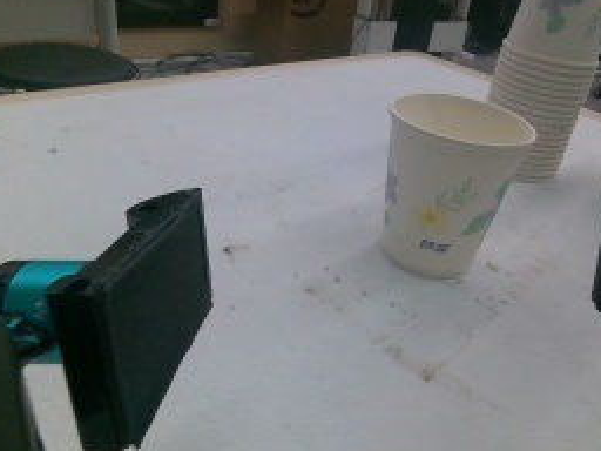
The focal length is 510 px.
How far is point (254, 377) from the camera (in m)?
0.20
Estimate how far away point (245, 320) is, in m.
0.22
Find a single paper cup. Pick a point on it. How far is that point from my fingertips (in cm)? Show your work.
Where the fingertips would meet: pixel (400, 247), depth ≈ 11.4 cm
Single paper cup: pixel (451, 184), depth ≈ 23.7 cm
Forward = object depth − fingertip depth = 23.7 − 11.4 = 12.3 cm
Right of the fingertips ≈ 3.4 cm
Down from the fingertips ≈ -2.1 cm
Distance = √(forward² + right² + down²) = √(12.3² + 3.4² + (-2.1)²) = 12.9 cm
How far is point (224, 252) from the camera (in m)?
0.26
